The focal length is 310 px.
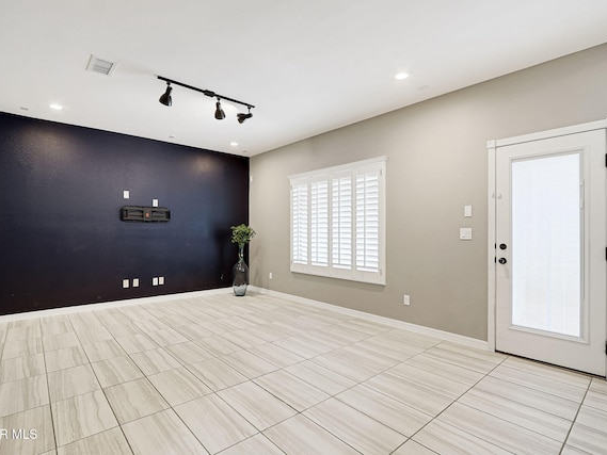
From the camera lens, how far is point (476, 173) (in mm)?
3432

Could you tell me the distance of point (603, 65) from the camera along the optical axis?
269 cm

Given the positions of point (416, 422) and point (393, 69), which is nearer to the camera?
point (416, 422)

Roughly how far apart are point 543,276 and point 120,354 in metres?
4.27

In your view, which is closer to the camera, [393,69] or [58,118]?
[393,69]

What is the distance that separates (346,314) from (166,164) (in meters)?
4.16

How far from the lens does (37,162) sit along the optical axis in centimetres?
456

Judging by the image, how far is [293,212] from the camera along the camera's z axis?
5.74 metres

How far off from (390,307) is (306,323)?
116 centimetres

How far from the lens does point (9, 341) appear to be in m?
3.51

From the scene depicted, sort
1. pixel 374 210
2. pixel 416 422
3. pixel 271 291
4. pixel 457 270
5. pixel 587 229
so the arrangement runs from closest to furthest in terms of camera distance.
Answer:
pixel 416 422, pixel 587 229, pixel 457 270, pixel 374 210, pixel 271 291

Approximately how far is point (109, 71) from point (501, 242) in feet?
14.4

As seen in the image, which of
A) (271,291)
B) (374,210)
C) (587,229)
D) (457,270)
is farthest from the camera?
(271,291)

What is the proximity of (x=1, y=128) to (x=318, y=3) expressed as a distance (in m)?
4.73

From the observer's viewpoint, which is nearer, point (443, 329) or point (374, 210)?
point (443, 329)

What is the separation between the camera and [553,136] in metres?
2.93

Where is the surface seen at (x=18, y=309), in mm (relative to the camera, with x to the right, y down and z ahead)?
(-3990, 1153, 4379)

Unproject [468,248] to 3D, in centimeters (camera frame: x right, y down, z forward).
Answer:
(185, 24, 348)

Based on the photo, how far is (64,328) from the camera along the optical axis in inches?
157

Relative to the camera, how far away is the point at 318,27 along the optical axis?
8.16 ft

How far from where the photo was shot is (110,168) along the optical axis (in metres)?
5.16

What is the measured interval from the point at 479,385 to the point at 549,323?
1.03m

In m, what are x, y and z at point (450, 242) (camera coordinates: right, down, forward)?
(1.71, 0.18, 3.63)
